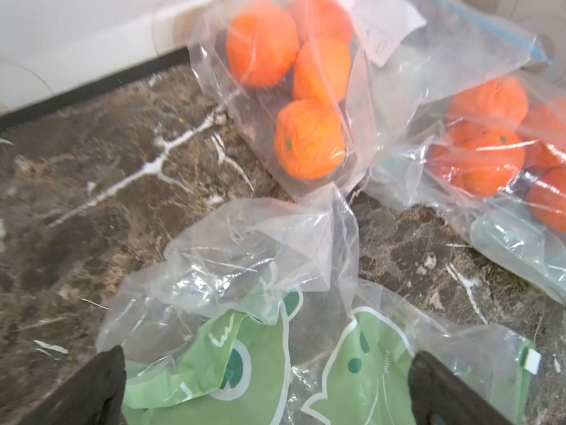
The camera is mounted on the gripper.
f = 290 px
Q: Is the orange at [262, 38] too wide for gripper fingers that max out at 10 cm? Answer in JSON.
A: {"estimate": false}
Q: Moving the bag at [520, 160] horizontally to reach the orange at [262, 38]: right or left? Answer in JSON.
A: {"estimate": "left"}
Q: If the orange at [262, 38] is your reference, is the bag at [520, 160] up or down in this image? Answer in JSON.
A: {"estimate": "down"}
